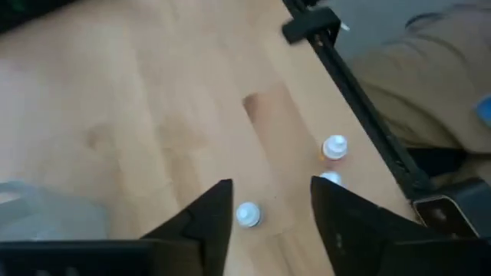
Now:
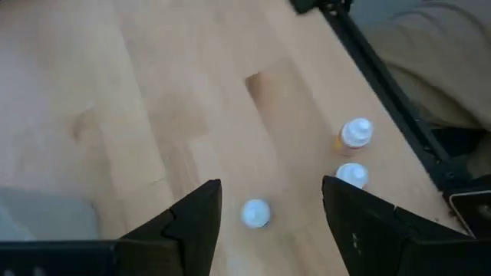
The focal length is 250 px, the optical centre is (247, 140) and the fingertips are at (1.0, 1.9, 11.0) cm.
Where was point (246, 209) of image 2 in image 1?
[239, 210]
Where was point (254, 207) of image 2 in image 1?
[246, 209]
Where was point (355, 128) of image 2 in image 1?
[333, 143]
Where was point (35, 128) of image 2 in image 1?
[55, 137]
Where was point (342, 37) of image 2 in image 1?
[328, 65]
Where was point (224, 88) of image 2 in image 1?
[223, 107]
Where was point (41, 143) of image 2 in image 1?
[59, 151]
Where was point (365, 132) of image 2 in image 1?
[341, 146]
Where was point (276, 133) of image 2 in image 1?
[268, 145]
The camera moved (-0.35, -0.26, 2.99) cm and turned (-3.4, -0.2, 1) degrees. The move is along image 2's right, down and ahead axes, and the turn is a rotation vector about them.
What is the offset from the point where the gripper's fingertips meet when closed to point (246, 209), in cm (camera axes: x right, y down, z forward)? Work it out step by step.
In image 1: (239, 210)
Lens distortion: small
Without the rotation = (239, 210) rotated by (3.4, 0.2, -1) degrees = (241, 194)
Parallax in y = 194 - 209 = -15 px
Pixels from centre = 194 - 140 = 54 px
Depth = (focal length * move down - pixels from centre * move ahead) / parallax = (250 * (-0.26) - 54 * 2.99) / (-15) = (-65 - 161.46) / (-15) = -226.46 / (-15) = 15.1 cm
Right of the camera = (x - centre x) * depth / focal length = (246 - 247) * 15.1 / 250 = -0.1 cm
Down from the camera = (y - centre y) * depth / focal length = (209 - 140) * 15.1 / 250 = 4.2 cm
Offset = (right, down, depth) - fingertips = (-0.1, 4.2, 15.1) - (1.0, 1.9, 11.0) = (-1.1, 2.3, 4.1) cm
Between the fingers? no
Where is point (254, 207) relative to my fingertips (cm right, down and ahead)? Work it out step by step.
In image 1: (246, 209)
Lens distortion: small
Without the rotation = (246, 209) rotated by (3.4, 0.2, -1) degrees = (248, 193)
Parallax in y = 193 - 207 = -14 px
Pixels from centre = 193 - 140 = 53 px
Depth = (focal length * move down - pixels from centre * move ahead) / parallax = (250 * (-0.26) - 53 * 2.99) / (-14) = (-65 - 158.47) / (-14) = -223.47 / (-14) = 16.0 cm
Right of the camera = (x - centre x) * depth / focal length = (254 - 247) * 16.0 / 250 = 0.4 cm
Down from the camera = (y - centre y) * depth / focal length = (207 - 140) * 16.0 / 250 = 4.3 cm
Offset = (right, down, depth) - fingertips = (0.4, 4.3, 16.0) - (1.0, 1.9, 11.0) = (-0.6, 2.4, 5.0) cm
Between the fingers? no
